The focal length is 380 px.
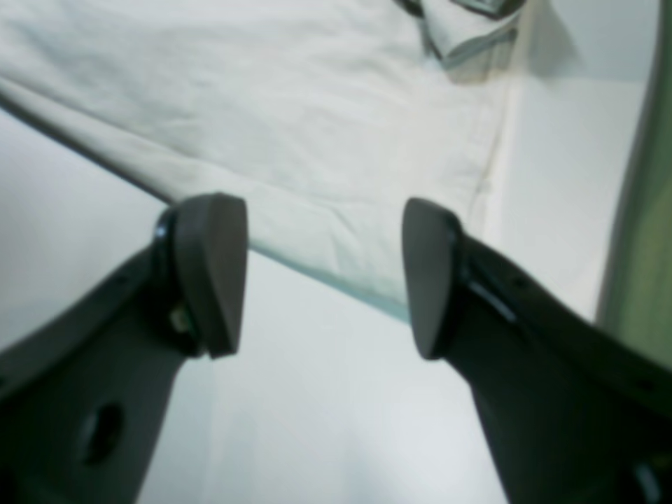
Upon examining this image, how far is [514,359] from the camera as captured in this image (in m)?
0.07

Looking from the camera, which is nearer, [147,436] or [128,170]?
[147,436]

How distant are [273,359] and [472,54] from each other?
251mm

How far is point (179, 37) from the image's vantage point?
0.738 ft

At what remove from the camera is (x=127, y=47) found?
0.22m

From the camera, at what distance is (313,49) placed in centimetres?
24.7

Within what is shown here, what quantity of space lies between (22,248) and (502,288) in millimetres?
223

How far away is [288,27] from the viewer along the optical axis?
245 mm

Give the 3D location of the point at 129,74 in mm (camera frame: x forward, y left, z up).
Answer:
(215, 118, 101)

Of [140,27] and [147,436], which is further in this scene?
[140,27]

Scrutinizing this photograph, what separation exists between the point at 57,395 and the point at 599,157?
346 millimetres

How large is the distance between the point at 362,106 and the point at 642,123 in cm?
23.1

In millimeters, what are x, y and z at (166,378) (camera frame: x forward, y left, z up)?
(85, 38, -28)

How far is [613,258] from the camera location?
0.28 m

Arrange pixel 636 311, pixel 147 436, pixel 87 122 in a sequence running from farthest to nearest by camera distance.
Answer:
pixel 636 311, pixel 87 122, pixel 147 436

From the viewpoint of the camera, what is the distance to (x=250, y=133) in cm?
22.7

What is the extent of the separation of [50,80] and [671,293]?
42.6 centimetres

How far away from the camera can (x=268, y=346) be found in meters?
0.21

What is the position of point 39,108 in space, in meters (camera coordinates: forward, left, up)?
(0.201, 0.160, 0.078)

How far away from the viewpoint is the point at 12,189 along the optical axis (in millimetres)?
192

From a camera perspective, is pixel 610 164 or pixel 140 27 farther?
pixel 610 164

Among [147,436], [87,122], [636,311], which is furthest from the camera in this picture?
[636,311]

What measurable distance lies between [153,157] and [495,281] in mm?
199
